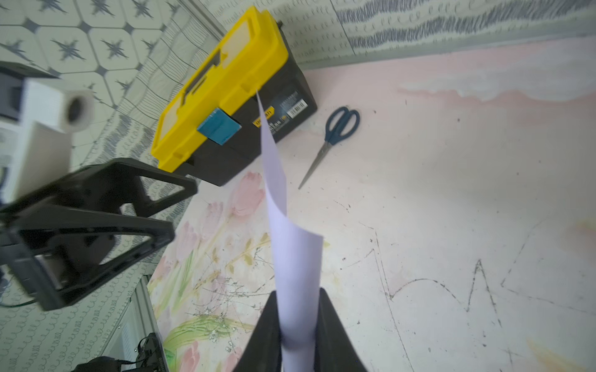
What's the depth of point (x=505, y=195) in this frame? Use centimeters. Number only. 22.4
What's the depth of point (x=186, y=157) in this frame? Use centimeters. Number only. 44.5
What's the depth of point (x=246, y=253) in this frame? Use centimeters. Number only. 42.4
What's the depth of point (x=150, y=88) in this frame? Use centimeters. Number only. 56.5
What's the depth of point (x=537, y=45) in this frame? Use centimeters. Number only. 25.7
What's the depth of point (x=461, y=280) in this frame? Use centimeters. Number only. 22.0
